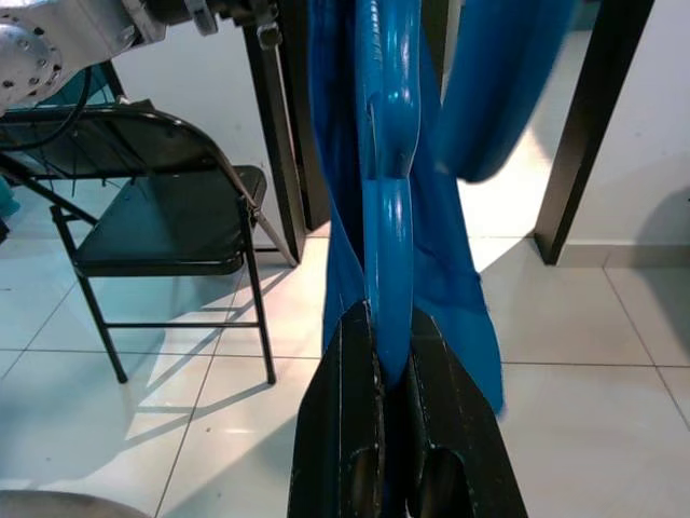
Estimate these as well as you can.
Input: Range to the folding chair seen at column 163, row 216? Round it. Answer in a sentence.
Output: Along the camera's viewing axis, the folding chair seen at column 163, row 216 is 94 cm out.
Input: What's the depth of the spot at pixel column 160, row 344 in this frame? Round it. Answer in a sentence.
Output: The camera sees the spot at pixel column 160, row 344 at a depth of 118 cm.
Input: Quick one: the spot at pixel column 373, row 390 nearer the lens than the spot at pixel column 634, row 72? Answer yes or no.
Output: yes
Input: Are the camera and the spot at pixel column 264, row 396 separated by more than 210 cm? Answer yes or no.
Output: no
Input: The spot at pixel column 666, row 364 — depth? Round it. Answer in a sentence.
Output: The camera sees the spot at pixel column 666, row 364 at a depth of 101 cm.
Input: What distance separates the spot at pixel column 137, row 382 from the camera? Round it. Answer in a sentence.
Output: The distance between the lens and the spot at pixel column 137, row 382 is 110 cm.
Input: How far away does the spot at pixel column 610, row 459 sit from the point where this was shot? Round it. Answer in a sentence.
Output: In this image, the depth of the spot at pixel column 610, row 459 is roughly 88 cm.
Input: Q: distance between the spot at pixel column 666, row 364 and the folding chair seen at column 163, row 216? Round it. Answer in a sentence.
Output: distance from the spot at pixel column 666, row 364 to the folding chair seen at column 163, row 216 is roughly 119 cm
